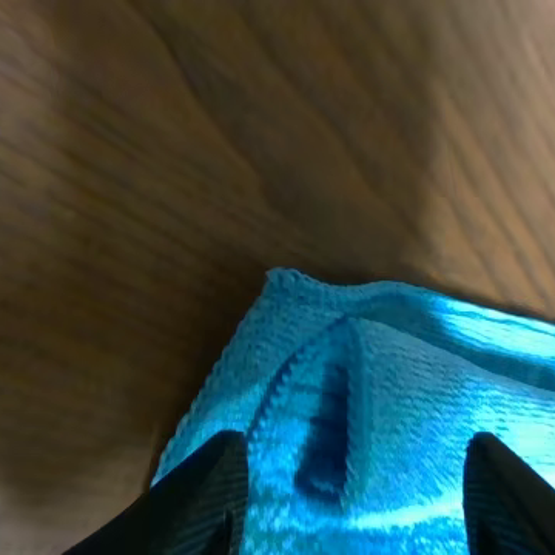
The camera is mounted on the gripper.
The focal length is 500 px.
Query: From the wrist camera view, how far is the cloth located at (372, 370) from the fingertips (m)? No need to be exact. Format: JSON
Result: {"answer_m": 0.02}
